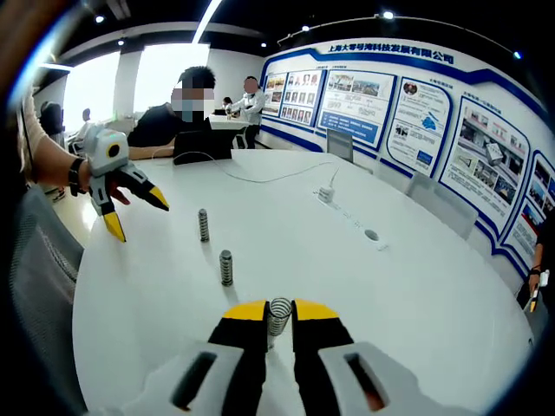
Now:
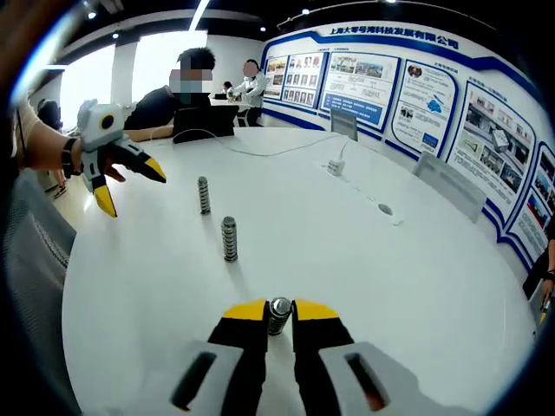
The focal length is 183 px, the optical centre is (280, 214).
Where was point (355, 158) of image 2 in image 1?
[346, 184]
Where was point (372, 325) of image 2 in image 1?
hidden
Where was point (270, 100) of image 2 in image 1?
[268, 116]
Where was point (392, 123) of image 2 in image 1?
[387, 141]
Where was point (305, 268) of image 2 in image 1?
[291, 292]
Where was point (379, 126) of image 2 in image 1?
[374, 145]
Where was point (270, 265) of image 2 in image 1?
[261, 289]
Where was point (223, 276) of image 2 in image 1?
[220, 296]
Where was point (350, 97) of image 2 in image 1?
[347, 116]
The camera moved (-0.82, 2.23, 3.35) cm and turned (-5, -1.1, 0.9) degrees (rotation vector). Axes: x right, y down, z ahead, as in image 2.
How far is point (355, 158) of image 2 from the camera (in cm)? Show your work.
Same point in image 1: (346, 184)
Lens distortion: too large to triangulate
Estimated depth ≈ 65.0 cm
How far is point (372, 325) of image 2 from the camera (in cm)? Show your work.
Same point in image 1: hidden, so can't triangulate
Estimated depth ≈ 15.3 cm
